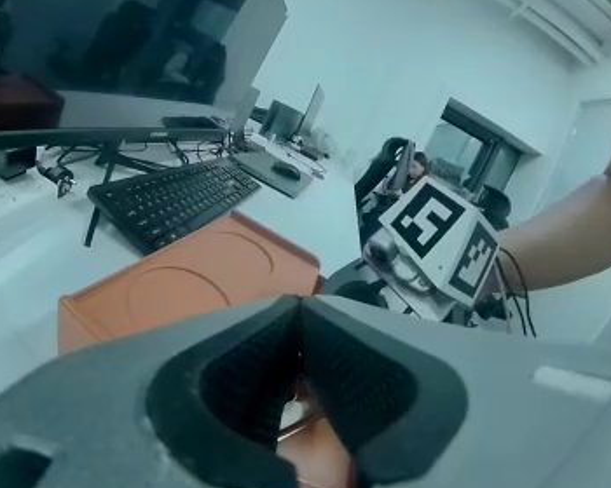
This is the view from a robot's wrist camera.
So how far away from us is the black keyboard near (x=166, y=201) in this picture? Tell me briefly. The range from the camera to the black keyboard near (x=166, y=201) is 38.2 cm.
